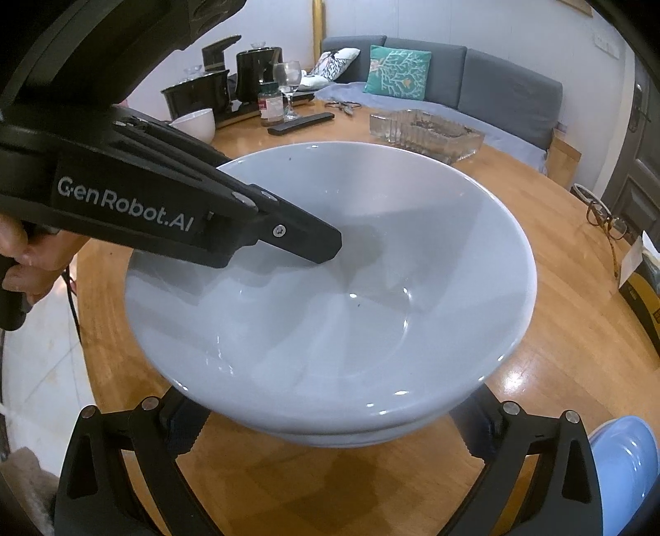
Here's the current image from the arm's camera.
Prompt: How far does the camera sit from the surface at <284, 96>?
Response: 16.1 inches

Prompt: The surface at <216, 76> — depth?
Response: 14.1 inches

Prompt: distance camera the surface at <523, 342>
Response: 5.4 inches

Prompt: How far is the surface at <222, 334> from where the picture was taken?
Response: 3.6 inches

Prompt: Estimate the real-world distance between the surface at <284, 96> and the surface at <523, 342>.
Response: 21.6 inches

